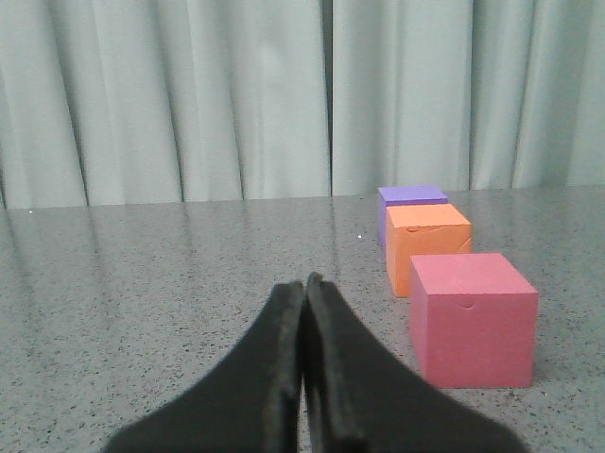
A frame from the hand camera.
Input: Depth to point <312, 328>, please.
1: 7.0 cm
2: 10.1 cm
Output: 2
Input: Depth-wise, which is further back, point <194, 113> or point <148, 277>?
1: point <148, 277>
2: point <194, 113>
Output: 2
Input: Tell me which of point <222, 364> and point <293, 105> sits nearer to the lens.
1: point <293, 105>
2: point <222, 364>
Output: 2
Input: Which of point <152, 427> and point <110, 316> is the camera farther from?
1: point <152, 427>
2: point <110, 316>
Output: 2
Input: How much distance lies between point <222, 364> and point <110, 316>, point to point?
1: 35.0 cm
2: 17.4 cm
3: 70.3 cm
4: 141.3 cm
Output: 1
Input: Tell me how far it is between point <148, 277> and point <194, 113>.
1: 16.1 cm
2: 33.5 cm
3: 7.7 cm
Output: 2
